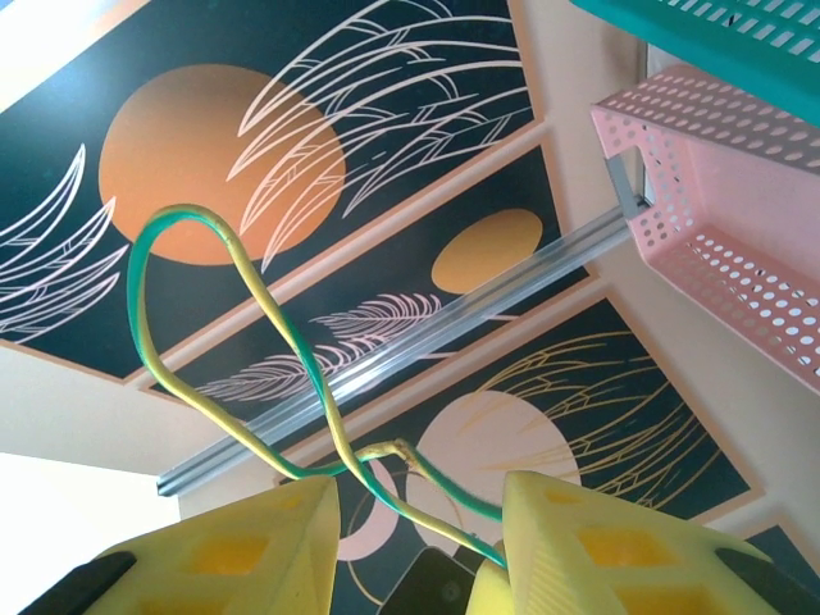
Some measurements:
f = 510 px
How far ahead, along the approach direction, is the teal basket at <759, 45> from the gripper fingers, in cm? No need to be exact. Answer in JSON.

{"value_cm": 20}

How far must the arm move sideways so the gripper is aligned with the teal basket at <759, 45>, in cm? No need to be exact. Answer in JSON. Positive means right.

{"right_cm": 16}

